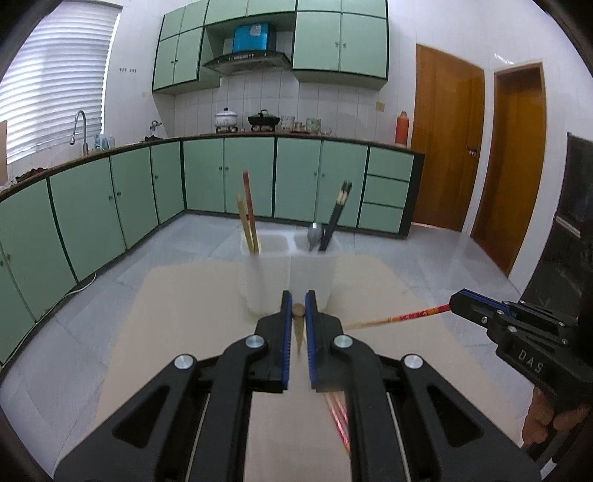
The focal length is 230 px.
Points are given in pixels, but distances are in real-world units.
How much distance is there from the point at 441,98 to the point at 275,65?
1.711 meters

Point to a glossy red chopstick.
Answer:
(404,317)

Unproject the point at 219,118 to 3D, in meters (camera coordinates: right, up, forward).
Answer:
(-0.746, 1.183, 1.843)

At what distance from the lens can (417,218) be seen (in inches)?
90.94

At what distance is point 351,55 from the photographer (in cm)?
133.1

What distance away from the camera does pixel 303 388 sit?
0.831ft

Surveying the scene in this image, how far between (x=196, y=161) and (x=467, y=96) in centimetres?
290.4

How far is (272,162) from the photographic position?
5.860 feet

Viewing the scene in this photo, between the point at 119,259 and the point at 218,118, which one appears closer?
the point at 119,259

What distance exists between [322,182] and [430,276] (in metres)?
1.099

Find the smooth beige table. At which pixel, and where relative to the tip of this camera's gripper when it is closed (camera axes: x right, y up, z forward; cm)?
[178,334], offset (-19.3, -11.1, 17.9)

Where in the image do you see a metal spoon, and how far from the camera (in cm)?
[315, 235], 38.6 cm

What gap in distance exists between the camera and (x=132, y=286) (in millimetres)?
1082

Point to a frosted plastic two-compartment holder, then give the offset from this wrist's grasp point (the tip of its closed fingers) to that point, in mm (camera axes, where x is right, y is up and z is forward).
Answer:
(274, 274), offset (-35, -12, 205)

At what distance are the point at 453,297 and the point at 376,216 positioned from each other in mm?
1781

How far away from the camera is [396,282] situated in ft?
1.556

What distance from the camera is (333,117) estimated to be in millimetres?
2004

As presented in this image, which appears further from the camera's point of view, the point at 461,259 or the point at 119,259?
the point at 461,259

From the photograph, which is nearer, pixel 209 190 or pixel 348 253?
pixel 348 253

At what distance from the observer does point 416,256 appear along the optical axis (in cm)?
165.7

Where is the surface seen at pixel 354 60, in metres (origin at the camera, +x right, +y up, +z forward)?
(0.448, 1.468, 1.349)
